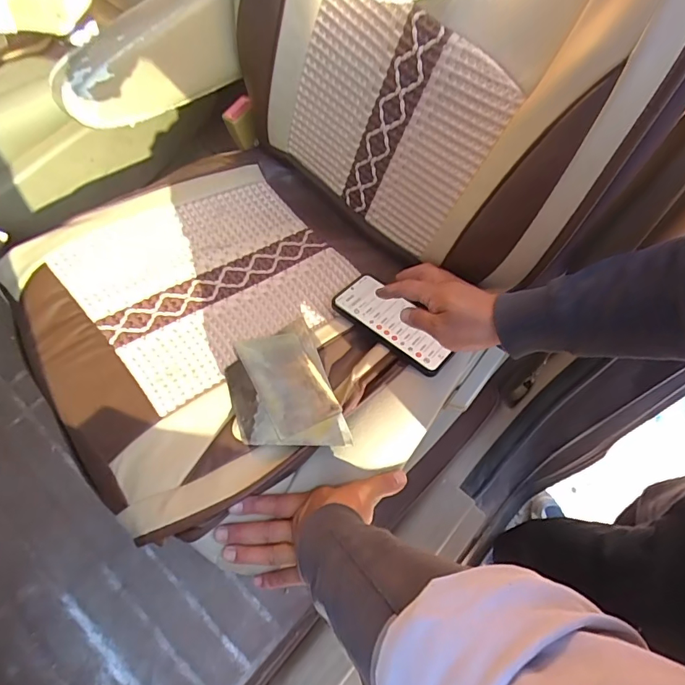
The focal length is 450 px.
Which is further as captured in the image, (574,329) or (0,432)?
(0,432)

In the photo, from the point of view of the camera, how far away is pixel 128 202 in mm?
588

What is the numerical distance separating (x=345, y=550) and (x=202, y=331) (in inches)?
13.47

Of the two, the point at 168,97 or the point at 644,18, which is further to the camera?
the point at 168,97

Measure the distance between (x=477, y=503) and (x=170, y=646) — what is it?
550mm

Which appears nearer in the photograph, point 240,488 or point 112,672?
point 240,488

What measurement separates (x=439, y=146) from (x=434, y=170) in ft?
0.082

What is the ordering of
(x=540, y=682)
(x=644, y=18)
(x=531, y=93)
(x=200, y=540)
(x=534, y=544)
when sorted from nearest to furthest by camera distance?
(x=540, y=682), (x=644, y=18), (x=531, y=93), (x=200, y=540), (x=534, y=544)

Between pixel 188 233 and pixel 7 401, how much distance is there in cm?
57.5

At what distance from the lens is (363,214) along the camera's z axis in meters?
0.632

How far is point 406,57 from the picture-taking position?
0.480 meters

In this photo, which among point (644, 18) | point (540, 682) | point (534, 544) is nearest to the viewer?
point (540, 682)

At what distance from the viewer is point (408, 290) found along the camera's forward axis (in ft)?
1.735

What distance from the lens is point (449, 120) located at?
48.5 centimetres

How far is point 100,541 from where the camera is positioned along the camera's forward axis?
0.779 metres

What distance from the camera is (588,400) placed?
676 millimetres

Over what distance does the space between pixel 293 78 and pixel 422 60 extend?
0.592 ft

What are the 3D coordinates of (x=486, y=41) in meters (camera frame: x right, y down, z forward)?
(0.138, -0.287, 0.433)

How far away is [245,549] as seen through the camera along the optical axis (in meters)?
0.473

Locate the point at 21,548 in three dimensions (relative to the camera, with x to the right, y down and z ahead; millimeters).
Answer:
(-549, 351, 777)

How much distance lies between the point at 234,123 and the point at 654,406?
74.7 centimetres

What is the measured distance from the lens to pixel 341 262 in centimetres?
63.8

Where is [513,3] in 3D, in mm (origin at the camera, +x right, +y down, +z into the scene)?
(156, -309, 413)
